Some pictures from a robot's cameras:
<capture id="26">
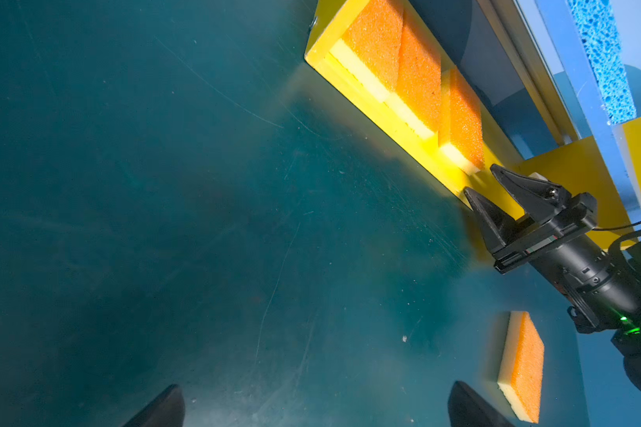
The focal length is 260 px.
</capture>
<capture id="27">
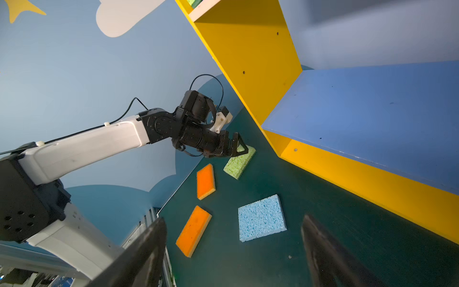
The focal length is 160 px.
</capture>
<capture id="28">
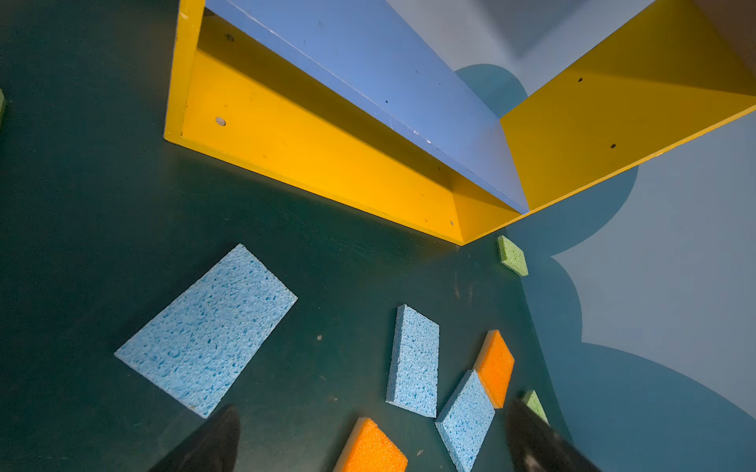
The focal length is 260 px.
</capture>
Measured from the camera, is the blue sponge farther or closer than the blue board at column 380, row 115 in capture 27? farther
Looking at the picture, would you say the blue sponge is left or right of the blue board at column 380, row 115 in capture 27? left
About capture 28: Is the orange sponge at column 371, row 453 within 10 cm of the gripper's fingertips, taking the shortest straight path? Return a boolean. false
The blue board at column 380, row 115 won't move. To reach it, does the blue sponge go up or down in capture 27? up
